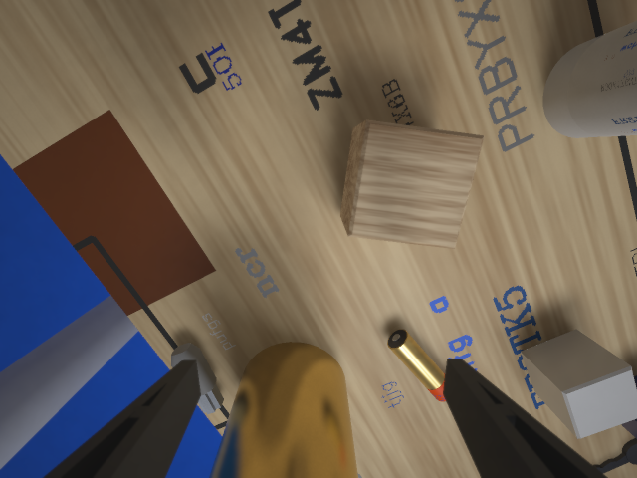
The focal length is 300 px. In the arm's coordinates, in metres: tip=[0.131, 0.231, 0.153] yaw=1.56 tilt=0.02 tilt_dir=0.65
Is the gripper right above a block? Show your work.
Block: at (408, 183)
Spot straight below the gripper: (318, 269)
Offset right in the image: about 0.034 m
Offset up in the image: about 0.052 m
Image right, in the arm's axes = (cos(yaw), sin(yaw)) = (cos(1.56), sin(1.56)) = (0.011, 1.000)
Image up, in the arm's axes = (-sin(yaw), cos(yaw)) = (-1.000, 0.011)
Move = offset right * image right + offset up * image up = 0.034 * (0.011, 1.000) + 0.052 * (-1.000, 0.011) = (-0.052, 0.035) m
New position = tip + move = (0.131, 0.231) + (-0.052, 0.035) = (0.079, 0.266) m
Distance to move = sqrt((-0.052)^2 + 0.035^2) = 0.063 m
Lined up (within 0.02 m)? 0.063 >= 0.02, so no
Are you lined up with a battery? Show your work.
Battery: at (418, 362)
Spot straight below the gripper: (318, 269)
Offset right in the image: about 0.057 m
Offset up in the image: about -0.052 m
Image right, in the arm's axes = (cos(yaw), sin(yaw)) = (cos(1.56), sin(1.56)) = (0.011, 1.000)
Image up, in the arm's axes = (-sin(yaw), cos(yaw)) = (-1.000, 0.011)
Move = offset right * image right + offset up * image up = 0.057 * (0.011, 1.000) + (-0.052) * (-1.000, 0.011) = (0.053, 0.056) m
New position = tip + move = (0.131, 0.231) + (0.053, 0.056) = (0.184, 0.287) m
Distance to move = sqrt(0.053^2 + 0.056^2) = 0.077 m
Lined up (within 0.02 m)? 0.077 >= 0.02, so no
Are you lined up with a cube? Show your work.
Cube: at (582, 382)
Spot straight below the gripper: (318, 269)
Offset right in the image: about 0.135 m
Offset up in the image: about -0.051 m
Image right, in the arm's axes = (cos(yaw), sin(yaw)) = (cos(1.56), sin(1.56)) = (0.011, 1.000)
Image up, in the arm's axes = (-sin(yaw), cos(yaw)) = (-1.000, 0.011)
Move = offset right * image right + offset up * image up = 0.135 * (0.011, 1.000) + (-0.051) * (-1.000, 0.011) = (0.052, 0.134) m
New position = tip + move = (0.131, 0.231) + (0.052, 0.134) = (0.183, 0.365) m
Distance to move = sqrt(0.052^2 + 0.134^2) = 0.144 m
Lined up (within 0.02 m)? 0.144 >= 0.02, so no
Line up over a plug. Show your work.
Plug: at (205, 373)
Spot straight below the gripper: (318, 269)
Offset right in the image: about -0.068 m
Offset up in the image: about -0.061 m
Image right, in the arm's axes = (cos(yaw), sin(yaw)) = (cos(1.56), sin(1.56)) = (0.011, 1.000)
Image up, in the arm's axes = (-sin(yaw), cos(yaw)) = (-1.000, 0.011)
Move = offset right * image right + offset up * image up = -0.068 * (0.011, 1.000) + (-0.061) * (-1.000, 0.011) = (0.060, -0.069) m
New position = tip + move = (0.131, 0.231) + (0.060, -0.069) = (0.191, 0.162) m
Distance to move = sqrt(0.060^2 + (-0.069)^2) = 0.091 m
Lined up before the move (within 0.02 m)? 0.091 >= 0.02, so no
